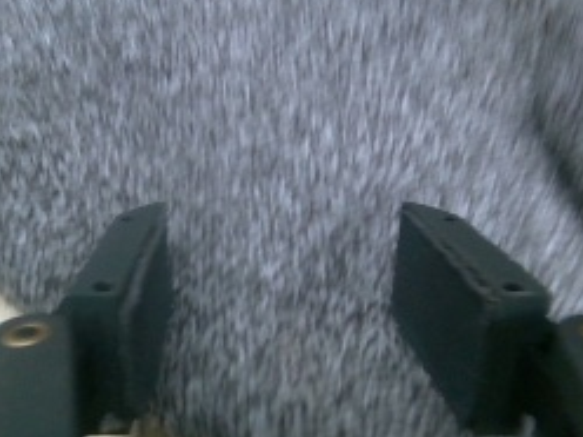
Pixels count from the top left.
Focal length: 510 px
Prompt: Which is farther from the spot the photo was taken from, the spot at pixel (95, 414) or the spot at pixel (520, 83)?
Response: The spot at pixel (520, 83)

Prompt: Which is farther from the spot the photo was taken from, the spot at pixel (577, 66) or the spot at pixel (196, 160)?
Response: The spot at pixel (577, 66)

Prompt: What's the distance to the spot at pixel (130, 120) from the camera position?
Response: Around 0.109 m

